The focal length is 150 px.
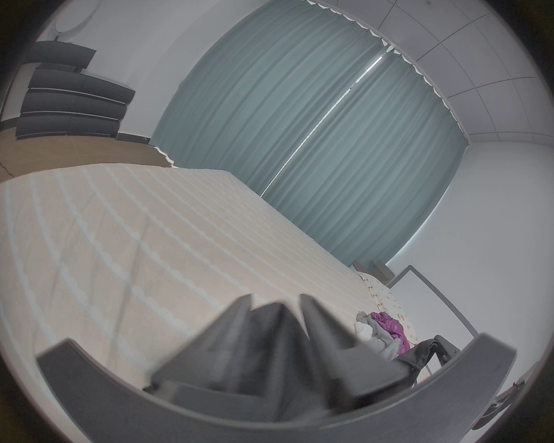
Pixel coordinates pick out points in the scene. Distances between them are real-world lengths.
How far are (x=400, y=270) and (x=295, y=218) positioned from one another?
1324 millimetres

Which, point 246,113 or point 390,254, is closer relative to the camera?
point 246,113

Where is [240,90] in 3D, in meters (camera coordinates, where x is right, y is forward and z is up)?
(-0.372, 1.201, 1.335)

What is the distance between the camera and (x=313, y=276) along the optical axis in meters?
0.643

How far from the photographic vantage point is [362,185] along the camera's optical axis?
1355 mm

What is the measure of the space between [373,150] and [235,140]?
54.38 inches

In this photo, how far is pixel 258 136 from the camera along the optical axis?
132.9 centimetres

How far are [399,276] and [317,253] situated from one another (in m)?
1.149

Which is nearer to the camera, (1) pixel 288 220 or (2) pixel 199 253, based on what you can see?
(2) pixel 199 253

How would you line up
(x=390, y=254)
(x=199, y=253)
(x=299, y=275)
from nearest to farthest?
1. (x=199, y=253)
2. (x=299, y=275)
3. (x=390, y=254)

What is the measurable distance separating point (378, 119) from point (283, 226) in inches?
57.30

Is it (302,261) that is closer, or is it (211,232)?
(211,232)

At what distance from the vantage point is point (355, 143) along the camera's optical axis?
1246 millimetres

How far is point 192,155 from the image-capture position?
144.2 cm

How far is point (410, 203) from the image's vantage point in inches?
53.05

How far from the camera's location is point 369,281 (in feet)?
3.818

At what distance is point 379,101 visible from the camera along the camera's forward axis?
1.075 meters

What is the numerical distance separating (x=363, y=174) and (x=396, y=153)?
47.0cm

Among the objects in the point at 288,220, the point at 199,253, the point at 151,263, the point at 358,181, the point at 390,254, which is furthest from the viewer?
the point at 390,254

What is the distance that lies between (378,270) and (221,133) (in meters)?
2.323

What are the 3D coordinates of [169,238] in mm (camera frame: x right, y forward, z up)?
(-241, 290, -37)

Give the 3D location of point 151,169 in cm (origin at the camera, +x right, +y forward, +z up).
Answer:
(-45.7, 43.2, 19.0)

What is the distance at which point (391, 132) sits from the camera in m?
1.155
